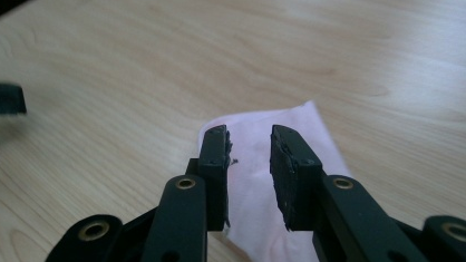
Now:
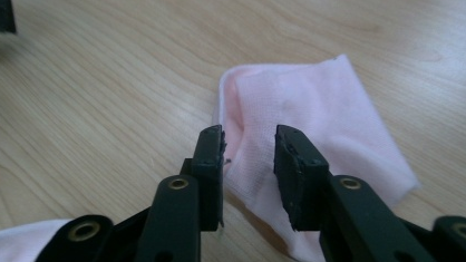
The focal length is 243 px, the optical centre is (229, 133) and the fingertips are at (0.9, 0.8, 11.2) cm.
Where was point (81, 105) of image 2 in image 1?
[84, 167]
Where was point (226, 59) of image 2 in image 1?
[205, 113]
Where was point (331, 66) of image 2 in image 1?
[300, 112]
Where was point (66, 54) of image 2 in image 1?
[69, 123]
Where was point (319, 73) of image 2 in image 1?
[289, 118]
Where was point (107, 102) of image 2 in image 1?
[106, 162]
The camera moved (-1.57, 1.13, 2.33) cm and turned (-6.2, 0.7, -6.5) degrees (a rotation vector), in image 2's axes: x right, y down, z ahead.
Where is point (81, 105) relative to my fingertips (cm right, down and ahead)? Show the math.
In image 1: (84, 167)
Lens distortion: small
With the camera's turn undone = (84, 167) rotated by (6.2, -0.7, 6.5) degrees = (79, 124)
Disparity in y = 124 - 105 = 19 px
Pixels from centre = 124 - 133 = -9 px
Depth = (focal length * move down - pixels from centre * move ahead) / disparity = (243 * 1.13 - (-9) * 2.33) / 19 = (274.59 - (-20.97)) / 19 = 295.56 / 19 = 15.6 cm
Right of the camera = (x - centre x) * depth / focal length = (81 - 229) * 15.6 / 243 = -9.5 cm
Down from the camera = (y - centre y) * depth / focal length = (105 - 133) * 15.6 / 243 = -1.8 cm
From the fingertips = (right, down, depth) - fingertips = (-9.5, -1.8, 15.6) - (0.9, 0.8, 11.2) = (-10.4, -2.6, 4.4) cm
Would the fingertips close on that exact spot? no
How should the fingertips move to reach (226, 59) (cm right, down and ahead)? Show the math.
In image 1: (205, 113)
Lens distortion: small
With the camera's turn undone = (205, 113) rotated by (6.2, -0.7, 6.5) degrees = (206, 83)
Disparity in y = 83 - 59 = 24 px
Pixels from centre = 83 - 133 = -50 px
Depth = (focal length * move down - pixels from centre * move ahead) / disparity = (243 * 1.13 - (-50) * 2.33) / 24 = (274.59 - (-116.5)) / 24 = 391.09 / 24 = 16.3 cm
Right of the camera = (x - centre x) * depth / focal length = (226 - 229) * 16.3 / 243 = -0.2 cm
Down from the camera = (y - centre y) * depth / focal length = (59 - 133) * 16.3 / 243 = -5.0 cm
From the fingertips = (right, down, depth) - fingertips = (-0.2, -5.0, 16.3) - (0.9, 0.8, 11.2) = (-1.1, -5.8, 5.1) cm
Would the fingertips close on that exact spot? no
